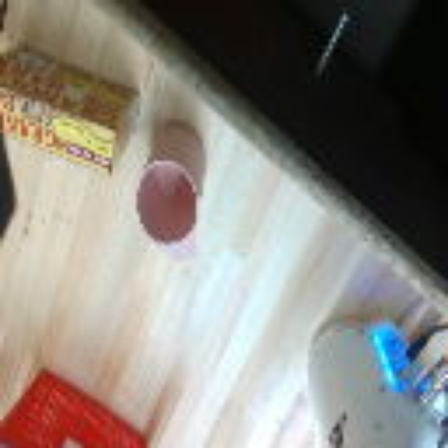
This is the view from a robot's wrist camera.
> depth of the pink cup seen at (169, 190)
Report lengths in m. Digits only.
0.590
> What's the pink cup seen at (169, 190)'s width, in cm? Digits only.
7.2
